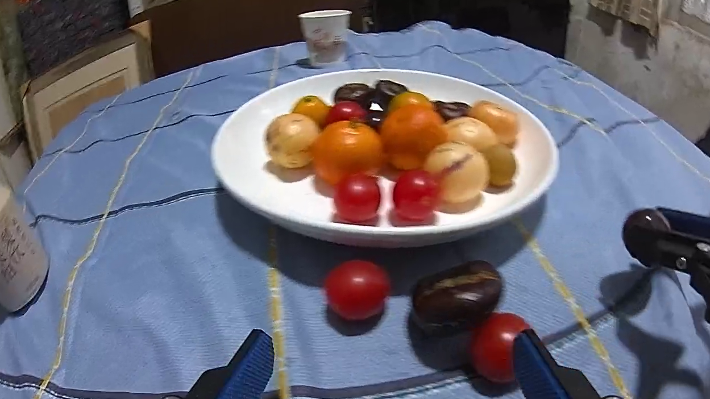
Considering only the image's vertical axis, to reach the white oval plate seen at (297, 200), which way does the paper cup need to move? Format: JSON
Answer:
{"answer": "down"}
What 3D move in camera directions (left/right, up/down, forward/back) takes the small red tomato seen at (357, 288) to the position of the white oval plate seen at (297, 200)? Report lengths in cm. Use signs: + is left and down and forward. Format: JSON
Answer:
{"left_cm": 4.5, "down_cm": -4.7, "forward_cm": 6.3}
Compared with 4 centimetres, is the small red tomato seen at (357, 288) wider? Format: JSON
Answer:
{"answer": false}
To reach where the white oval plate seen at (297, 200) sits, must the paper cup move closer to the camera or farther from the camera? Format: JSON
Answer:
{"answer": "closer"}
